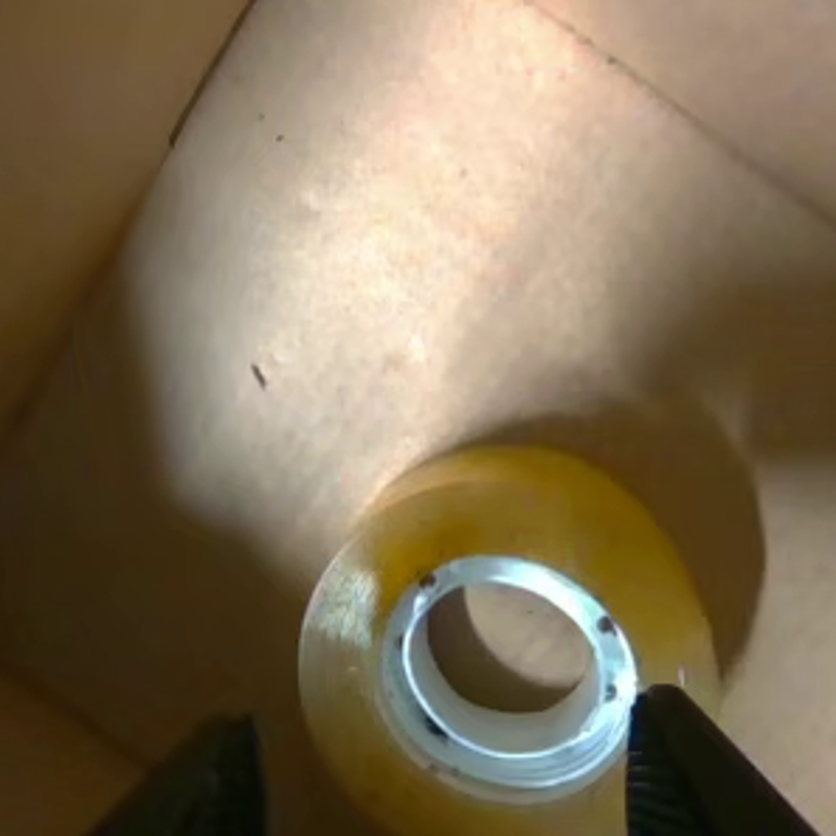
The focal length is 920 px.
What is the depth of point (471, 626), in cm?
13.3
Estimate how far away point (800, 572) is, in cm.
13.0
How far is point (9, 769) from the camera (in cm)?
13.7
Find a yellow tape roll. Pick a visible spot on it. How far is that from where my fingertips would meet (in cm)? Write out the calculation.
Where the fingertips would meet: pixel (420, 779), depth ≈ 9.5 cm
Yellow tape roll: pixel (491, 783), depth ≈ 12.2 cm
Ahead = object depth - fingertip depth = 12.2 - 9.5 = 2.7 cm
Right of the fingertips ≈ 0.9 cm
Down from the fingertips ≈ 1.1 cm
Straight-line distance = √(ahead² + right² + down²) = √(2.7² + 0.9² + 1.1²) = 3.1 cm
